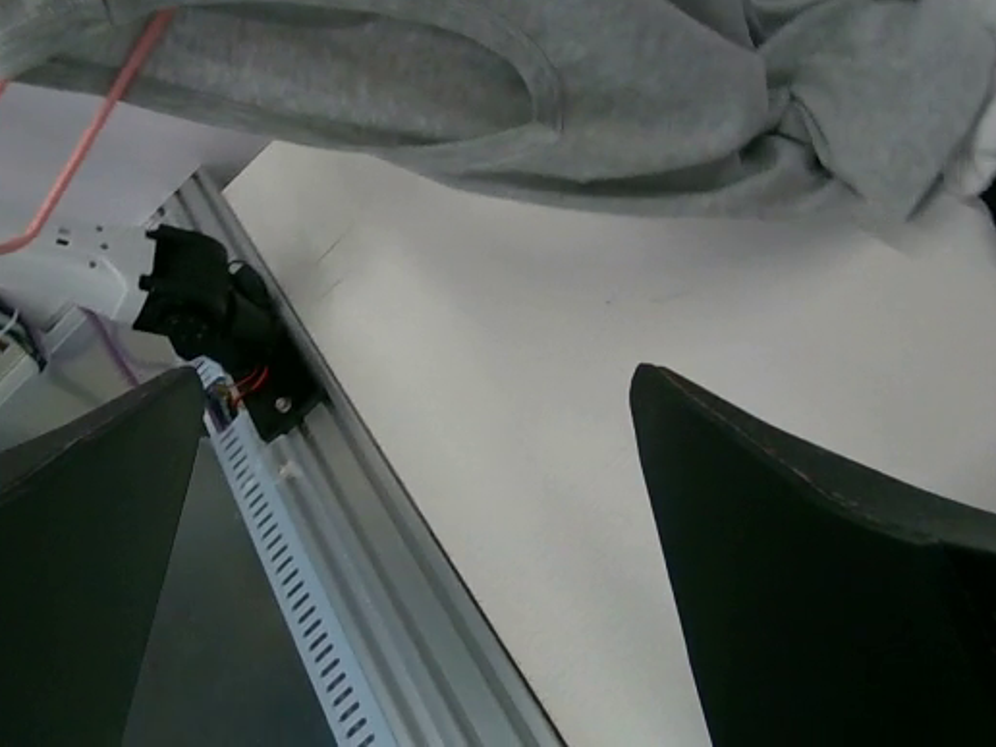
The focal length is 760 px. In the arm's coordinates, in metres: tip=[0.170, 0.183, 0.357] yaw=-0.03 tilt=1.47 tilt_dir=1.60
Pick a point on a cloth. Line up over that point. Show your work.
Cloth: pixel (506, 8)
Going straight down, the gripper lands at: (744, 626)
Offset right in the image ≈ 0.003 m
Offset up in the image ≈ 0.186 m
Image right, in the arm's axes = (cos(yaw), sin(yaw)) = (cos(-0.03), sin(-0.03)) = (1.000, -0.030)
Image up, in the arm's axes = (-sin(yaw), cos(yaw)) = (0.030, 1.000)
Move = offset right · image right + offset up · image up = 0.003 · (1.000, -0.030) + 0.186 · (0.030, 1.000) = (0.009, 0.186) m
Target = tip + move = (0.170, 0.183) + (0.009, 0.186) = (0.179, 0.369) m
Distance to move = √(0.009² + 0.186²) = 0.186 m
Lined up to begin with (within 0.02 m)? 0.186 ≥ 0.02, so no
